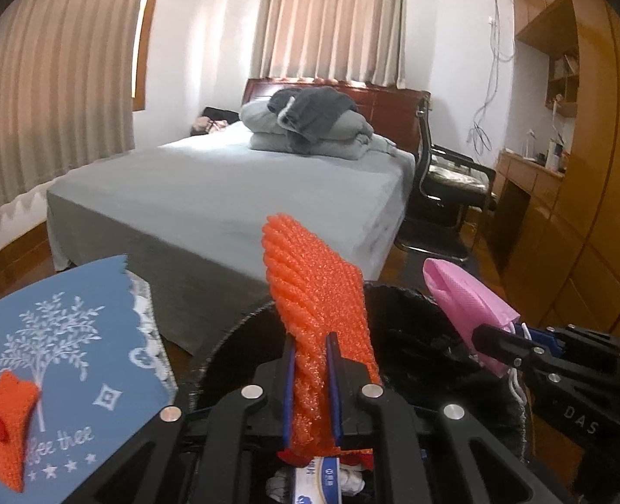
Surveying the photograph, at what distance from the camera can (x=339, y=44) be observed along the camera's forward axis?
1808mm

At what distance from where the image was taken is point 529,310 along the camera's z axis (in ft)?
3.057

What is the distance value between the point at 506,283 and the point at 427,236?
25.13 inches

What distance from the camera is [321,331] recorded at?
11.5 cm

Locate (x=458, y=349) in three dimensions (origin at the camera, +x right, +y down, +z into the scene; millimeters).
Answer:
(172, 110, 258)

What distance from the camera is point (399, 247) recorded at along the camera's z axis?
1.549 meters

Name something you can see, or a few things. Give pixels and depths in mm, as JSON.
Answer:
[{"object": "small packet", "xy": [318, 485], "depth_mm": 209}]

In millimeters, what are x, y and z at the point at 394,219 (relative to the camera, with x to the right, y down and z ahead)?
(394, -156, 1195)

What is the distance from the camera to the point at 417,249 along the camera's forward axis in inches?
59.34

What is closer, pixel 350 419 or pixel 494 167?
pixel 350 419

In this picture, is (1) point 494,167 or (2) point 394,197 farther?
(1) point 494,167

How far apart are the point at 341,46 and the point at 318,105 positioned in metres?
1.233

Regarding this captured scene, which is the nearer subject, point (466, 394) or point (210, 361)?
point (210, 361)

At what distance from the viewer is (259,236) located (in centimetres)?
54.1

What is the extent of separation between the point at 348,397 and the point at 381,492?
0.035 m

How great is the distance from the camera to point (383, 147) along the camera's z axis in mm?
1790

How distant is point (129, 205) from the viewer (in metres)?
0.679

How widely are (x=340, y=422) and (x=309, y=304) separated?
0.066 m
